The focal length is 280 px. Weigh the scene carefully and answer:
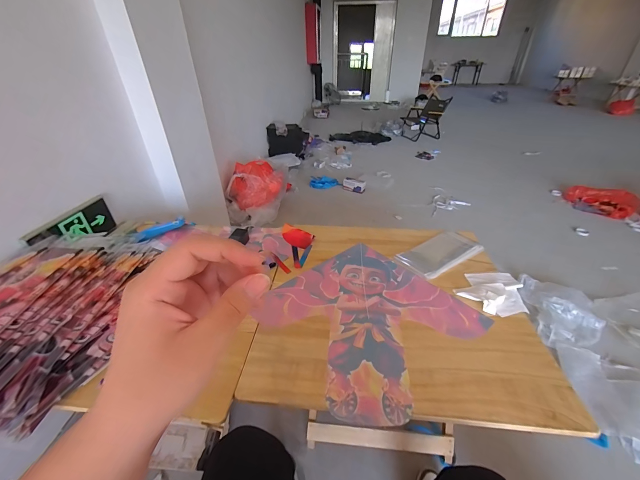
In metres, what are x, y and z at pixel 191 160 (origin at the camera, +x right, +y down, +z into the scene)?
(-0.707, -0.438, 1.534)

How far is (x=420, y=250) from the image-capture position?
41.29 inches

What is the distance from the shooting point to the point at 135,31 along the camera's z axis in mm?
1110

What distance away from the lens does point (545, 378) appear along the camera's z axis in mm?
659

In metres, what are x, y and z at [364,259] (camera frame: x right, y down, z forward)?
(0.166, 0.073, 1.037)

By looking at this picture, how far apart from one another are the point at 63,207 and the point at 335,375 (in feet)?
3.512

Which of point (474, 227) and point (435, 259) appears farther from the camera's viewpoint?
point (474, 227)

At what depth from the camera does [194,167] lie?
157.3cm

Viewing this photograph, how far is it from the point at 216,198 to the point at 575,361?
2.057 meters

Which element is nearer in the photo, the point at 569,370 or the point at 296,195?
the point at 569,370

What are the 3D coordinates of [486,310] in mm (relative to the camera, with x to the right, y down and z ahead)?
(491, 207, 825)

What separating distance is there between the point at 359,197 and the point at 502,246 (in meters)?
1.177

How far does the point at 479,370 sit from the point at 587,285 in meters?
1.332

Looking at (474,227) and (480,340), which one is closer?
(480,340)

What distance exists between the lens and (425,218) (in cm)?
221.7

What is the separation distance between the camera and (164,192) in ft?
4.853

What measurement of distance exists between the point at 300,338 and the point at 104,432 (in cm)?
62.9

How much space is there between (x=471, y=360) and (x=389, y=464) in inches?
20.59

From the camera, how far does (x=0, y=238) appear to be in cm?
78.1

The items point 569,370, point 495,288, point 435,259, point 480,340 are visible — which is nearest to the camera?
point 480,340

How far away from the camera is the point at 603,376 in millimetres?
1153

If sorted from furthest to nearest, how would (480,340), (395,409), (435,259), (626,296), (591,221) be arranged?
(591,221) > (626,296) > (435,259) > (480,340) > (395,409)

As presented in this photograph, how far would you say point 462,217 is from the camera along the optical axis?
7.135 ft
